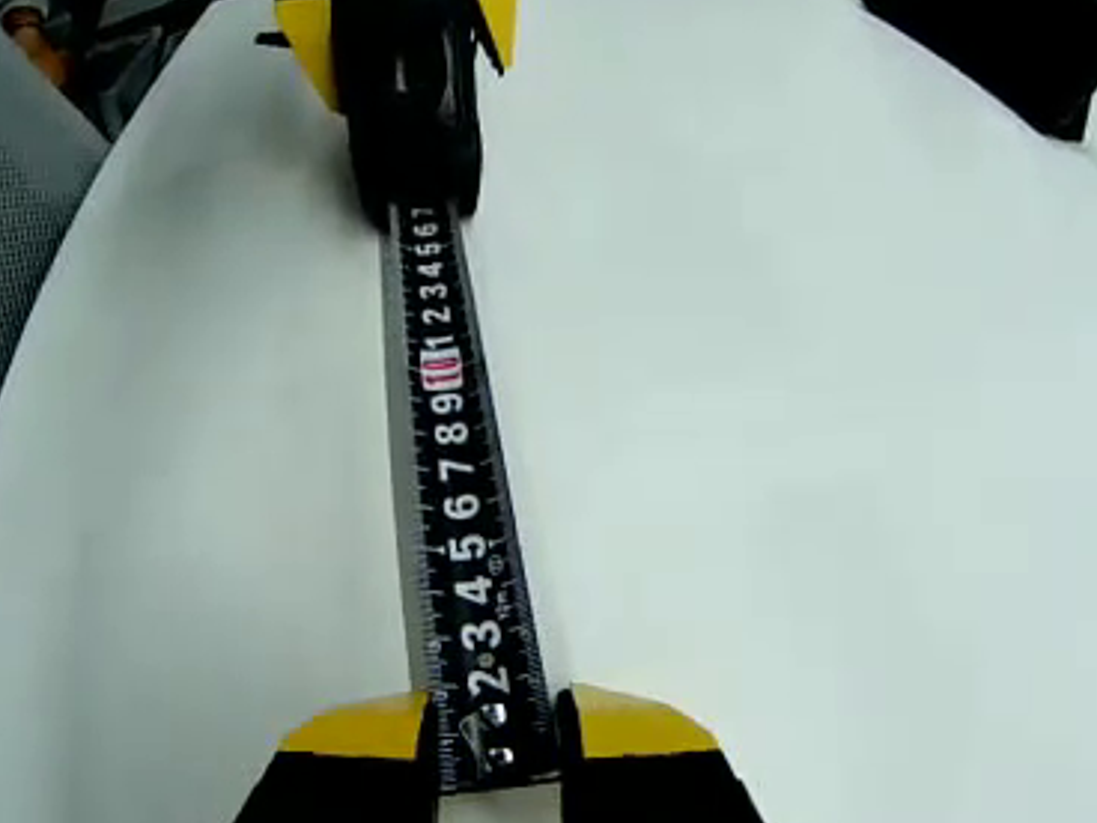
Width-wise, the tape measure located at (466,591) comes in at 25mm.
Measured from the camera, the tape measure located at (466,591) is 129mm away.
